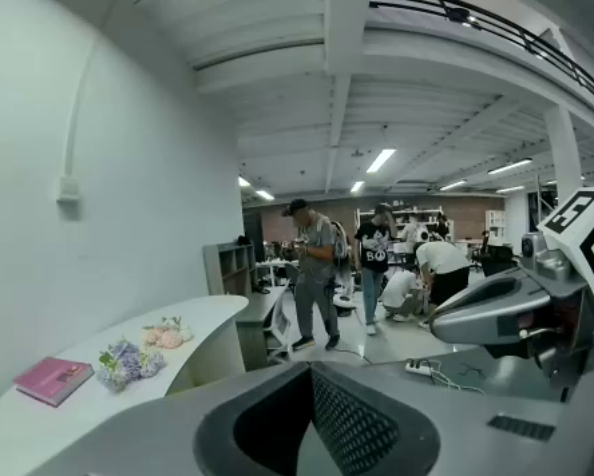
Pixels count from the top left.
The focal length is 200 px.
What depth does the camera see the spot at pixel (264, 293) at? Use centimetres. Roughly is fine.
214 cm
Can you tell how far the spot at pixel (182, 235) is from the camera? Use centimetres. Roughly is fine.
126 cm
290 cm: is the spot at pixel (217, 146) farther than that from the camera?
Nope
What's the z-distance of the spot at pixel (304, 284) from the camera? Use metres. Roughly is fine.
2.02 m
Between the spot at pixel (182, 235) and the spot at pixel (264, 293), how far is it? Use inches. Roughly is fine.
45 in
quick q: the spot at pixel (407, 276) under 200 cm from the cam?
Nope
